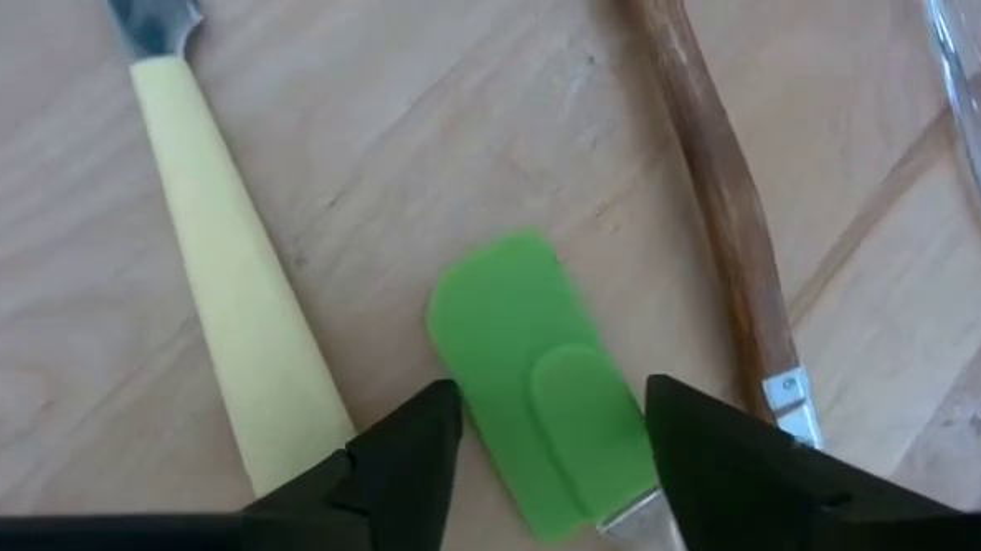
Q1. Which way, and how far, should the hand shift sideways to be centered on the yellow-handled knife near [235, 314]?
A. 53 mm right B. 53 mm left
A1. B. 53 mm left

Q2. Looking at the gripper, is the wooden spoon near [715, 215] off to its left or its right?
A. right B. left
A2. A. right

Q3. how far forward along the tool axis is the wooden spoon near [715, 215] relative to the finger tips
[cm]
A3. 0.8 cm

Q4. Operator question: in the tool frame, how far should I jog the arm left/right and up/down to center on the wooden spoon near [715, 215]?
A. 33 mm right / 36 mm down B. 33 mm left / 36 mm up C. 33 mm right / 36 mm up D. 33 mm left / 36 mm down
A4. C. 33 mm right / 36 mm up

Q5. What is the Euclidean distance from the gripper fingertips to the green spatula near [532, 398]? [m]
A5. 0.011 m

